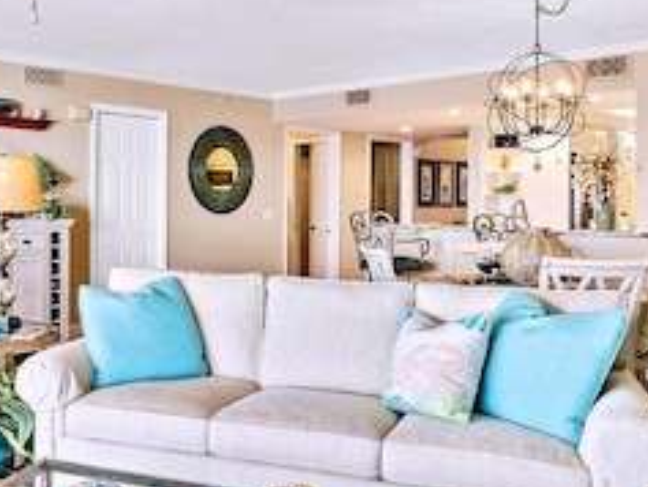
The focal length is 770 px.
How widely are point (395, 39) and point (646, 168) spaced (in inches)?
76.1

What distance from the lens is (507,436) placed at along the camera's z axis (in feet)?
7.95

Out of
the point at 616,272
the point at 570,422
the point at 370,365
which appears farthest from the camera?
the point at 616,272

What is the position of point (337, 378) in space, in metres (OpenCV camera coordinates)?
(0.02, 0.52, 3.00)

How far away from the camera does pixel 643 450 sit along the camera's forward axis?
7.39ft

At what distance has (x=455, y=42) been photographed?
18.8 feet

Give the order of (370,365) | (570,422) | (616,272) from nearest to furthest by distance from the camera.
(570,422), (370,365), (616,272)

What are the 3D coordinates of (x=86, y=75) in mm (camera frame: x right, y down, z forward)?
(-2073, -1450, 6312)

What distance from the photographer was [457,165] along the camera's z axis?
12.3 meters

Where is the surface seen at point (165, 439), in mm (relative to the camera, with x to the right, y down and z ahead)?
(-567, 682, 2616)

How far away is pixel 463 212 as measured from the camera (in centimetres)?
1230

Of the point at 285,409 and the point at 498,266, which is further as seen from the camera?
the point at 498,266

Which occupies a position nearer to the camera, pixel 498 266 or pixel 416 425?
pixel 416 425

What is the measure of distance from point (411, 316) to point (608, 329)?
66 centimetres

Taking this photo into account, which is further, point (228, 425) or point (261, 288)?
point (261, 288)

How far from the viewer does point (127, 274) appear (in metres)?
3.35

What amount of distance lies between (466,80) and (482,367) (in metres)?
4.40

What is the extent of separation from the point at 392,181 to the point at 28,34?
21.8ft

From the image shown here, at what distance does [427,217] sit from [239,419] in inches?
370

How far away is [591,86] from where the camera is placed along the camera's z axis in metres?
5.96

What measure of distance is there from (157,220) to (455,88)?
9.35 ft

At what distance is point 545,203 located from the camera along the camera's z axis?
9.90 metres

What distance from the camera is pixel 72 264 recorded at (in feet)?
20.4
